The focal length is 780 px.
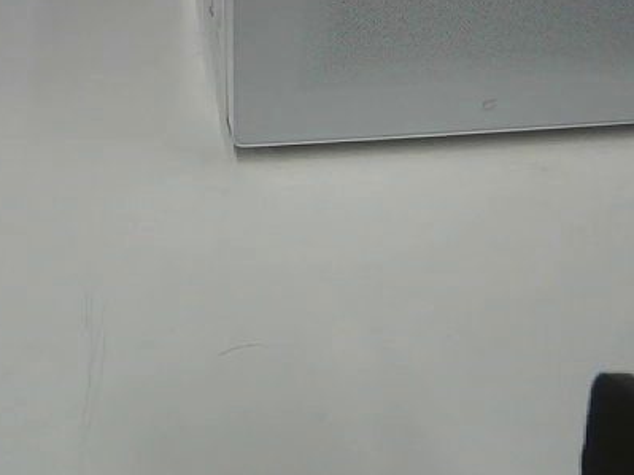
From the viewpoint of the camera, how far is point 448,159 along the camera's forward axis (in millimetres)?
570

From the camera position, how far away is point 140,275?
47.8 centimetres

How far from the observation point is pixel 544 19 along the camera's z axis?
507 mm

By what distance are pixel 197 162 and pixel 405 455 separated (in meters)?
0.254

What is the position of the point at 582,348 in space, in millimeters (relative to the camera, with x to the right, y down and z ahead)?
(154, 65, 466)

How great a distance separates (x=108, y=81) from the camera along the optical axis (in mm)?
607

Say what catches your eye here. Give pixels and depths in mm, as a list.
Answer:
- microwave (488, 16): 497 mm

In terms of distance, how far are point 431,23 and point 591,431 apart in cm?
40.4

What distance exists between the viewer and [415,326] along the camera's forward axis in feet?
1.533

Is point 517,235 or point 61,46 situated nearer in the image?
point 517,235

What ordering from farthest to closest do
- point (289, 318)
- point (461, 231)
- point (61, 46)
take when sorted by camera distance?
point (61, 46) → point (461, 231) → point (289, 318)

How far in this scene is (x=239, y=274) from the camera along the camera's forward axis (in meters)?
0.485

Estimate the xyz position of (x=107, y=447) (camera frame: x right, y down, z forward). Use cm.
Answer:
(-10.8, 10.8, 39.9)

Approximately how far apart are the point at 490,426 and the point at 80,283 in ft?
0.827

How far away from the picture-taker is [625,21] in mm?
520

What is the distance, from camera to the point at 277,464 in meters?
0.401

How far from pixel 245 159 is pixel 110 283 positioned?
0.141 metres
